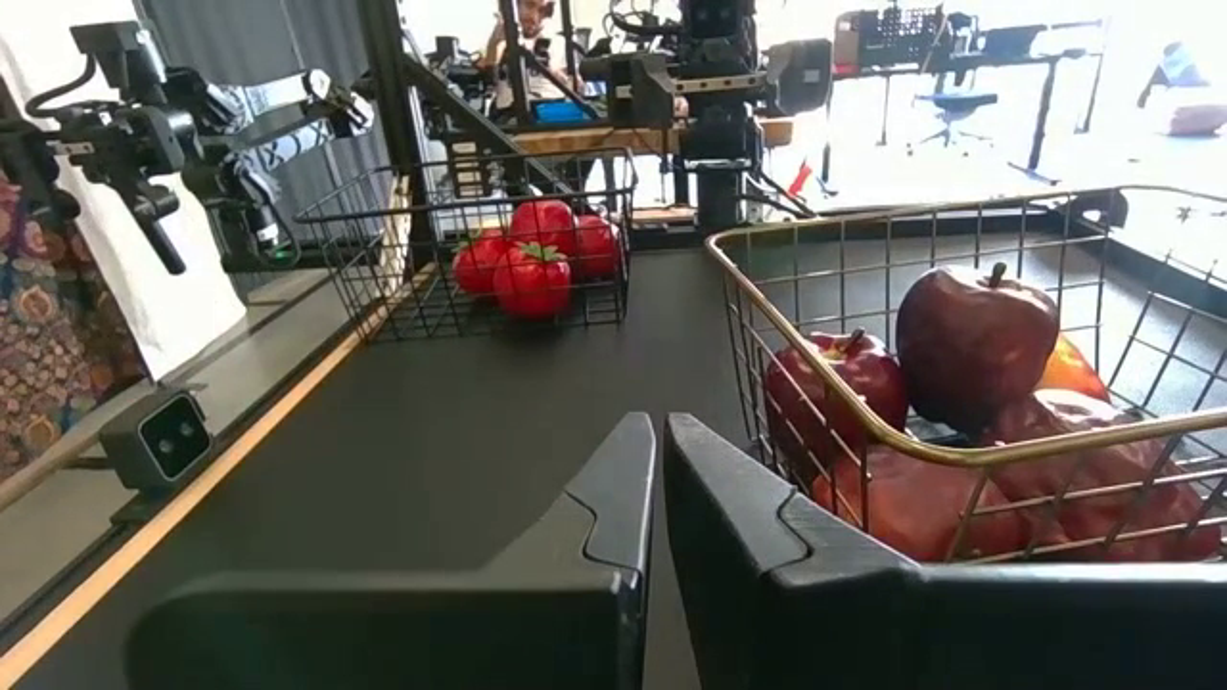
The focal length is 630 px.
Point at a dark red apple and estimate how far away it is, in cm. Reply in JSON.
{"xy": [978, 319], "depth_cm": 28.3}
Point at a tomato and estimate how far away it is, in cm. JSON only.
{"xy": [533, 271], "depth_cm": 55.7}
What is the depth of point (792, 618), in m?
0.054
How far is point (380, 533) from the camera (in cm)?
32.5
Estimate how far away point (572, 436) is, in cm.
39.1
